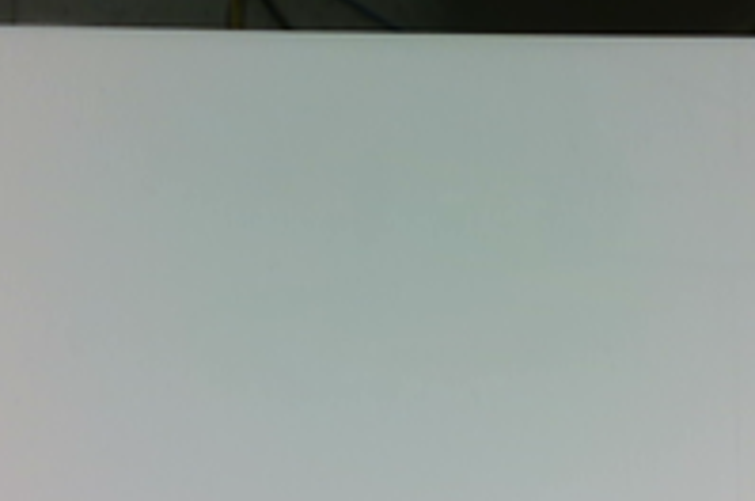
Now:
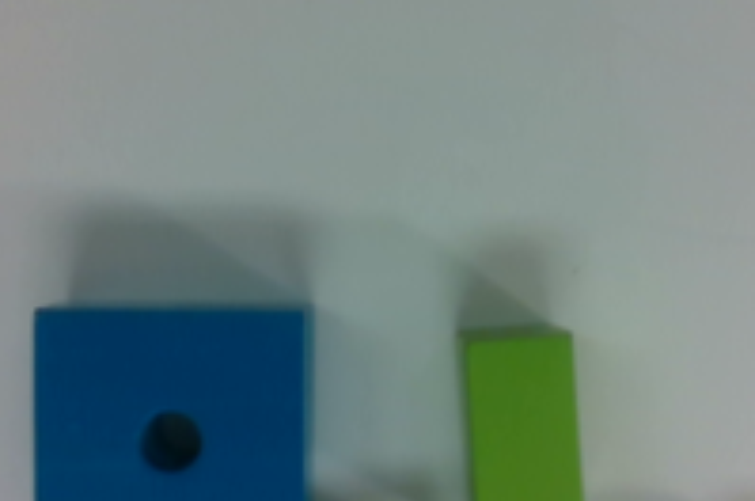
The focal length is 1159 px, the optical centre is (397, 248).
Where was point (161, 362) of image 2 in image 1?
out of view
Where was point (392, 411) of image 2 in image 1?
out of view
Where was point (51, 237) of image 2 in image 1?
out of view
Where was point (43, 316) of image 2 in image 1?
out of view
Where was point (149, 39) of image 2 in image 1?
out of view
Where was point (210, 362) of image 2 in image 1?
out of view
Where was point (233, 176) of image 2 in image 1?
out of view
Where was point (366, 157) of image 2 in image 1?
out of view
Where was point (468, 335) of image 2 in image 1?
out of view
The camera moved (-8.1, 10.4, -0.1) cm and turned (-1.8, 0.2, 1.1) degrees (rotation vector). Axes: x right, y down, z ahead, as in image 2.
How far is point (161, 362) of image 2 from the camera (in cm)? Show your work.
Match in image 1: out of view, so can't triangulate
Depth ≈ 30.2 cm
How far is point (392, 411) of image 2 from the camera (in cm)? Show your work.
Match in image 1: out of view, so can't triangulate
Depth ≈ 33.2 cm
